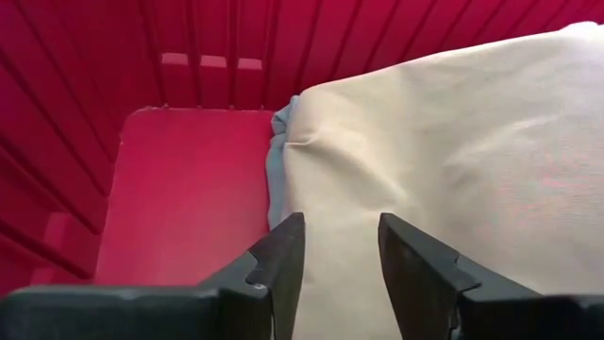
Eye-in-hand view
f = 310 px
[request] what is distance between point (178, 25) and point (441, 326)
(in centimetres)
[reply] Approx. 25.8 cm.
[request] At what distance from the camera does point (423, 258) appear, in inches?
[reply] Approx. 2.8 in.
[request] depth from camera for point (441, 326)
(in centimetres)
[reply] Approx. 6.2 cm.
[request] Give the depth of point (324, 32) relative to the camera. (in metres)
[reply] Approx. 0.256 m.
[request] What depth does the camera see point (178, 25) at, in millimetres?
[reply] Approx. 235 mm.
